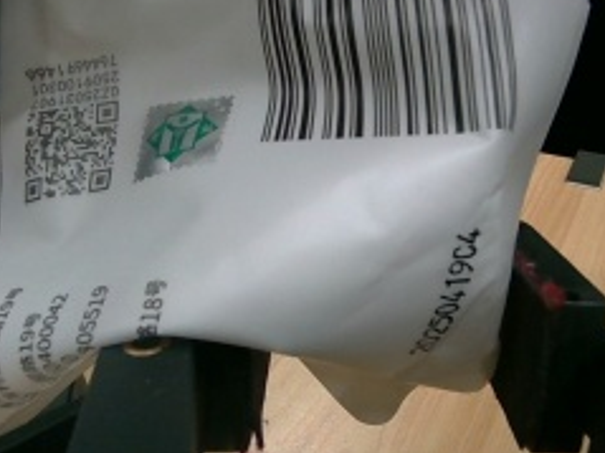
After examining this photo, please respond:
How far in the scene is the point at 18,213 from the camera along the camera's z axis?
0.264 feet

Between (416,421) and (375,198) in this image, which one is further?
(416,421)

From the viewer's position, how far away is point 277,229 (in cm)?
6.6

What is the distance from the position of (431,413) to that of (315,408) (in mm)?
45

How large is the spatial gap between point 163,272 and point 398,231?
29mm

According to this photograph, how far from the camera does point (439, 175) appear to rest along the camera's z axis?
6.4cm

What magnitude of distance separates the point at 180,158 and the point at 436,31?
0.04m

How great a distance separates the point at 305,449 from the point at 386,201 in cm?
16.3

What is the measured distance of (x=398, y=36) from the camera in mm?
65

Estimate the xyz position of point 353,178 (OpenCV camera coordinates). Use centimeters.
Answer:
(0.6, -0.6, 6.6)

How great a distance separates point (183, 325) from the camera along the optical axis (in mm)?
66

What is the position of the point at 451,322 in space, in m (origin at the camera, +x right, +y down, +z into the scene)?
(0.019, 0.012, 0.070)

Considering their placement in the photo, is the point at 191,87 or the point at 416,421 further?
the point at 416,421

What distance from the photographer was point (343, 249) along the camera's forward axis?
0.06 meters

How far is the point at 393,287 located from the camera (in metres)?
0.07

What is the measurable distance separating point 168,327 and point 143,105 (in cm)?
3.2

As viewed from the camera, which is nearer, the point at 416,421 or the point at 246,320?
the point at 246,320

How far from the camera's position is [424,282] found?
6.6 cm

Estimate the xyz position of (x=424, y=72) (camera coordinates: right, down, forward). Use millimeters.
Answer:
(15, -18, 65)

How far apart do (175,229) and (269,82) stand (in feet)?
0.07

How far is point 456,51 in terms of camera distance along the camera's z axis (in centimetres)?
6.4
